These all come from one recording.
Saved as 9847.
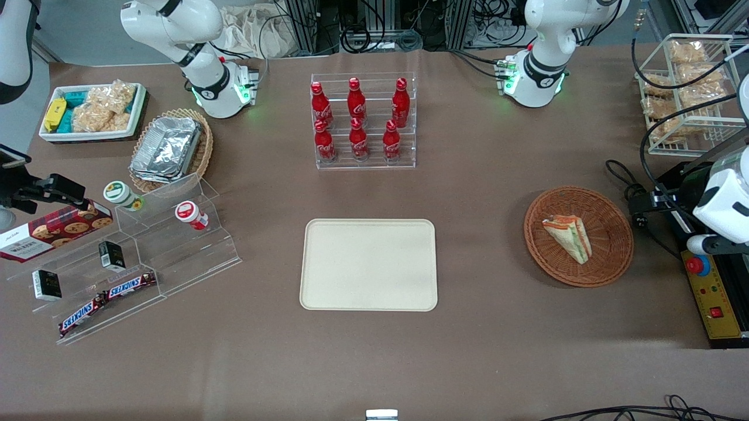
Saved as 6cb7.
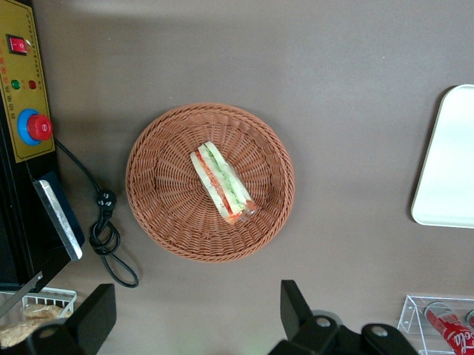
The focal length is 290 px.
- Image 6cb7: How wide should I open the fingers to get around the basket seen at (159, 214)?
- 293 mm
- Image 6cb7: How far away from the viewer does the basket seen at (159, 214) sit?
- 547 mm
